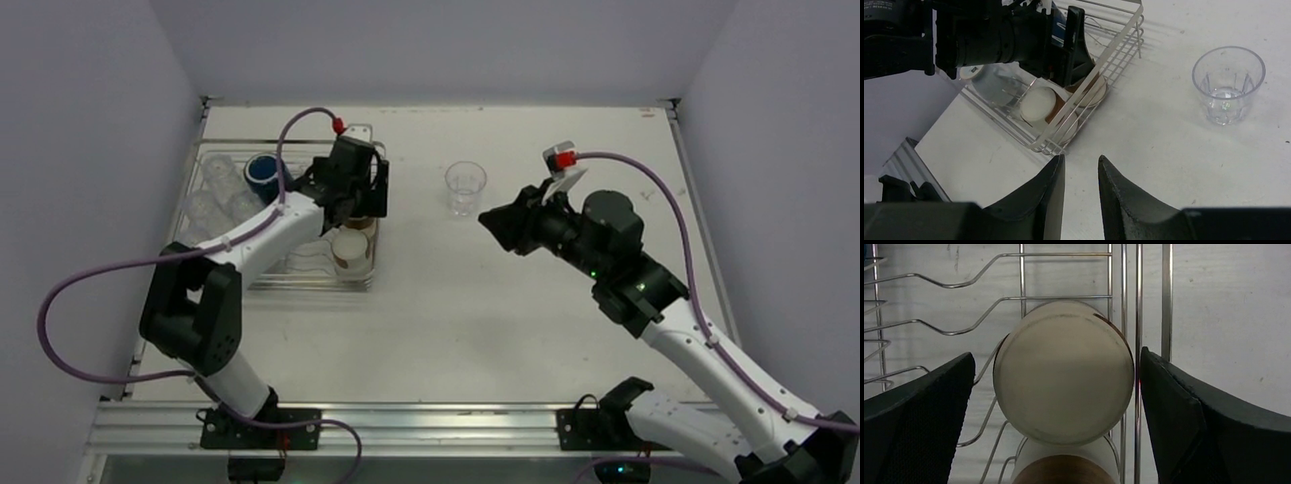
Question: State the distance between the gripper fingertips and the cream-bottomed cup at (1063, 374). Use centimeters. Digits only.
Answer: 1.0

